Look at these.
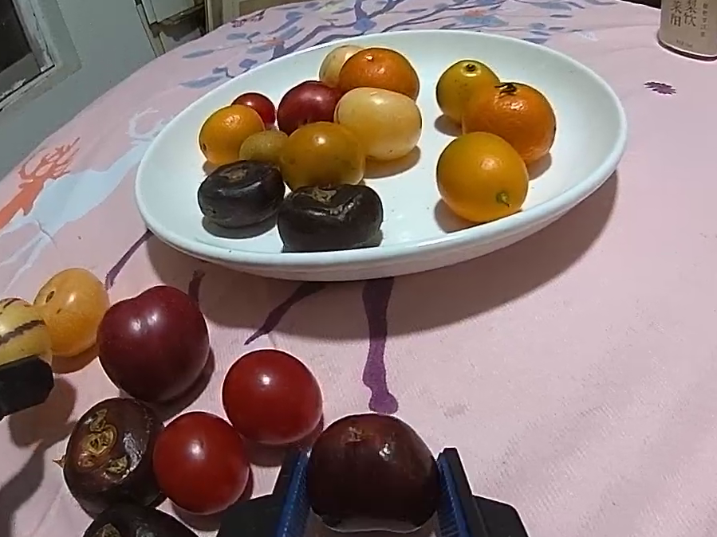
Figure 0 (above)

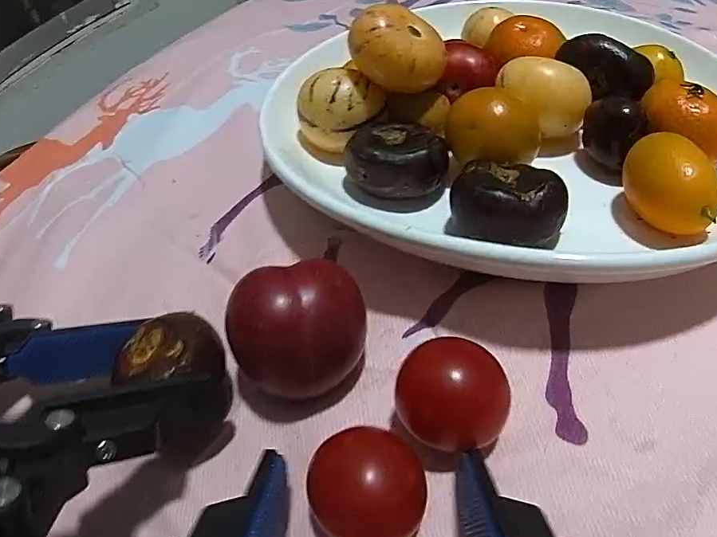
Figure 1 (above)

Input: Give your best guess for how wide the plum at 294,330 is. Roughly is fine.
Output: 4 centimetres
